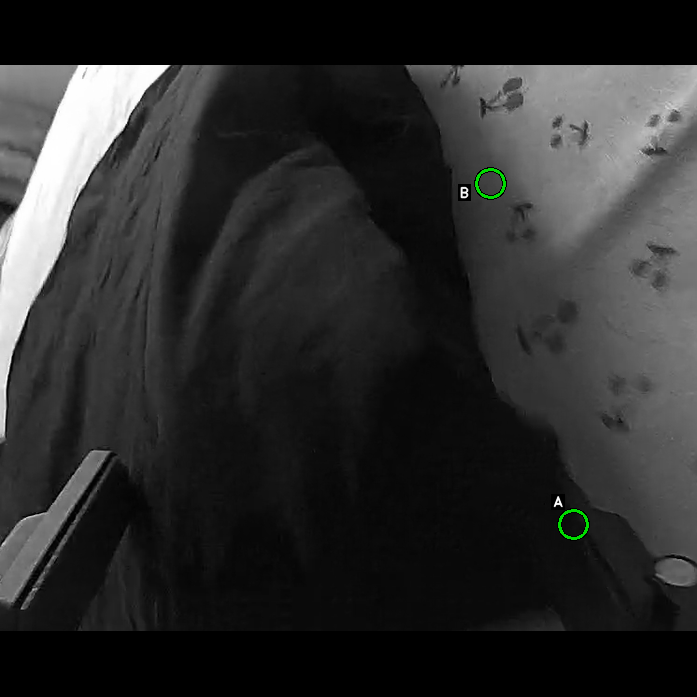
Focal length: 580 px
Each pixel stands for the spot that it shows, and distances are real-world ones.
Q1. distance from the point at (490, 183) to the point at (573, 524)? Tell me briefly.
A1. 105 mm

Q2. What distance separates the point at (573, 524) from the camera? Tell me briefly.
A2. Around 90 mm.

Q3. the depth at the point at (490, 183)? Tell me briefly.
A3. Around 161 mm.

